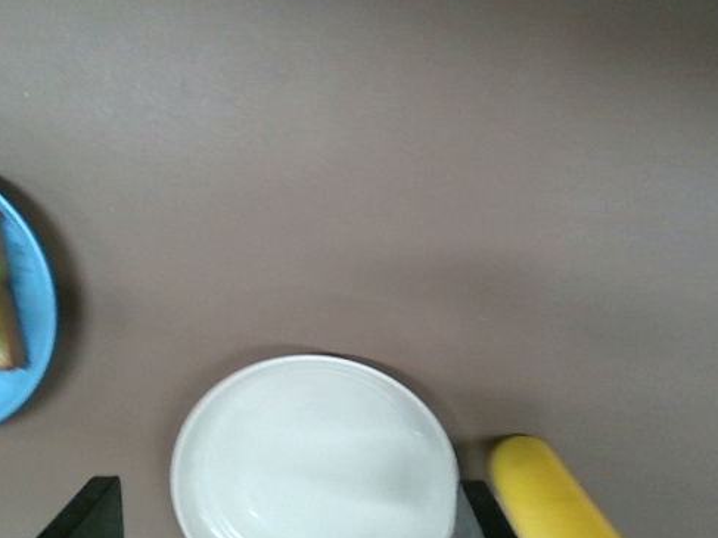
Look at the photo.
Please report how much more distance separates the camera from the surface at 348,498 than from the yellow bottle at 563,512. ~0.096 metres
Along the viewing direction, how far away is the surface at 61,142? ~0.378 metres
Could you check if the surface at 332,171 is closer to the camera than 0.8 metres? Yes
how far the surface at 80,174 from the yellow bottle at 563,512 ~0.369 metres
